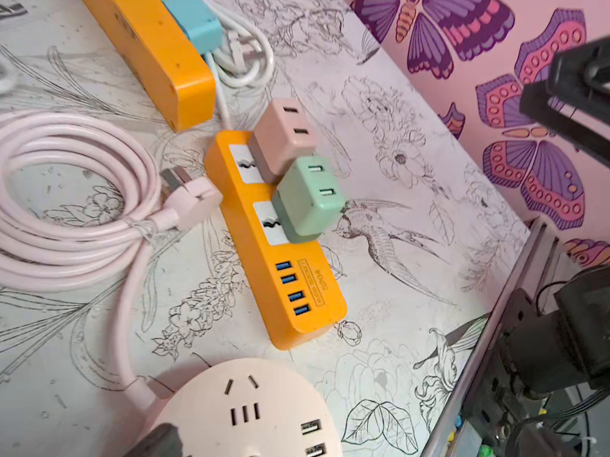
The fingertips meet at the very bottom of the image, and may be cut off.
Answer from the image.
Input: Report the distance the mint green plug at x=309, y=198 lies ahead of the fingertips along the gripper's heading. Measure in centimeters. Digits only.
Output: 17
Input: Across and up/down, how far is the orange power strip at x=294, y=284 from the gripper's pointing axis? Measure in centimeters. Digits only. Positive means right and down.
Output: (-4, 5)
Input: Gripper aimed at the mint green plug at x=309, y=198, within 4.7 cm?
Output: yes
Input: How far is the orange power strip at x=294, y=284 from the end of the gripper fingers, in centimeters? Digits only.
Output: 16
